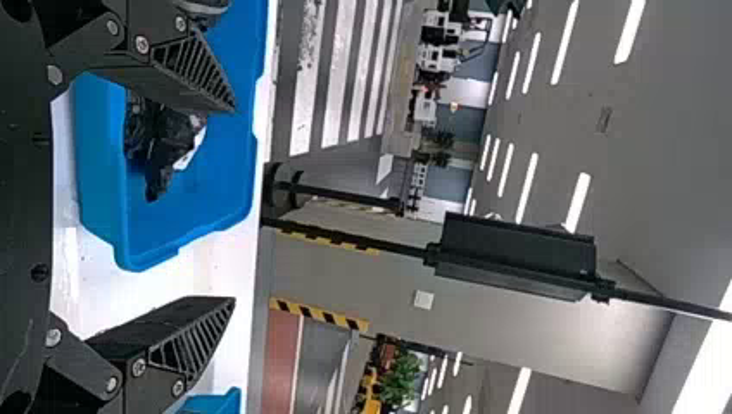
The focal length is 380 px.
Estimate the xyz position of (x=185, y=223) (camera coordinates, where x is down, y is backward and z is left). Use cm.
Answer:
(2.2, -45.3, 22.0)

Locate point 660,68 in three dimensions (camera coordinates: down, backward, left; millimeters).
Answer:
(-1170, -3139, -2493)

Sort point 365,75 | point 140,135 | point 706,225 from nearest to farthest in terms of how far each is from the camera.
point 140,135 → point 706,225 → point 365,75

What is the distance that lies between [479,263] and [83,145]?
1.66m

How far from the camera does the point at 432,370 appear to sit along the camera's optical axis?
33.099 ft

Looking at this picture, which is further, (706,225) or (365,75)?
(365,75)

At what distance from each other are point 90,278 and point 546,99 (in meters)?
7.30

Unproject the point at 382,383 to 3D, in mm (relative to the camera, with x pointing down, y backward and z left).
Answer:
(4845, -10092, -430)

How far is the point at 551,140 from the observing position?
224.07 inches

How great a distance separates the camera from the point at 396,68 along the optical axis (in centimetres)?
673.4

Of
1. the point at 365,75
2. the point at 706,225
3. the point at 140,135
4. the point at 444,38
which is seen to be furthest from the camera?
the point at 444,38

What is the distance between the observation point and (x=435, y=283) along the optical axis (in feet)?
8.63

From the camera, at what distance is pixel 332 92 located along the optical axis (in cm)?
350.4

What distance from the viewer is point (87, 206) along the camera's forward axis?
0.35 meters

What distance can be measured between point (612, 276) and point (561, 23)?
19.094 feet

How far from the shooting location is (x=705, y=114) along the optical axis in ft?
8.13

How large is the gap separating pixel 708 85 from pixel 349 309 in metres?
2.93

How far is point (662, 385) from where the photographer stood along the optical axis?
2.31 metres

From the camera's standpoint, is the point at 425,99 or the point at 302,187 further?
the point at 425,99

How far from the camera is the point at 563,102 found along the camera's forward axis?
18.171 feet

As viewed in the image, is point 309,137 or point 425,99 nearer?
point 309,137

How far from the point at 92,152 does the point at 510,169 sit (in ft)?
27.20

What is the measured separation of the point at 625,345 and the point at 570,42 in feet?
16.89
